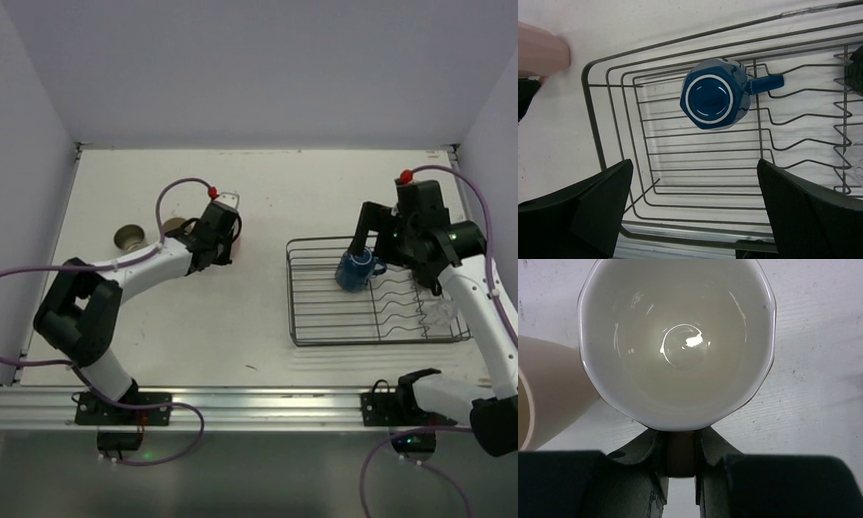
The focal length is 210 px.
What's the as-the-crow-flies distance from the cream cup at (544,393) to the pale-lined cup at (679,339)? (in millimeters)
76 mm
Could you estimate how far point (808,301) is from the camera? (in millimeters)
185 mm
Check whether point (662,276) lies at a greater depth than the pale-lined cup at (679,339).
Nope
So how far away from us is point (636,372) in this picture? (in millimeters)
105 mm
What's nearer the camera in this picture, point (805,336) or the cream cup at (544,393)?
The cream cup at (544,393)
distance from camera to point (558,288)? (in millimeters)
190 mm
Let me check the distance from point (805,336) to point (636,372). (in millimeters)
161 mm
